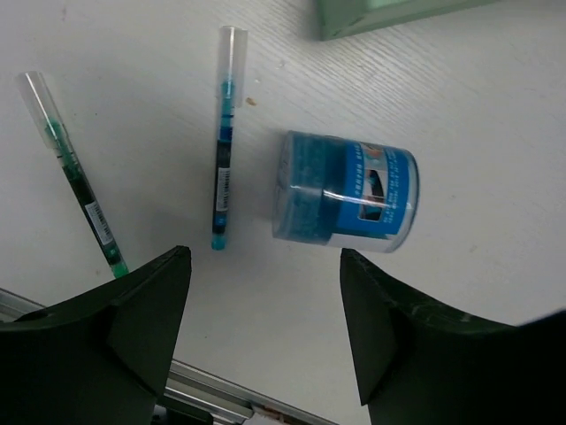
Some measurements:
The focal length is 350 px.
If a robot asked for the item further left, in the camera's view, chose wrongly, which did it take, the blue cylindrical jar at pixel column 347, row 194 or the green pen at pixel column 36, row 95?
A. the green pen
B. the blue cylindrical jar

B

If the wrist turned the camera toward the green pen at pixel column 36, row 95, would it be turning left or right?
A. left
B. right

A

If a printer prints this photo starting from its top edge, which of the green pen at pixel column 36, row 95 or the blue cylindrical jar at pixel column 347, row 194 gets printed first?
A. the blue cylindrical jar
B. the green pen

B

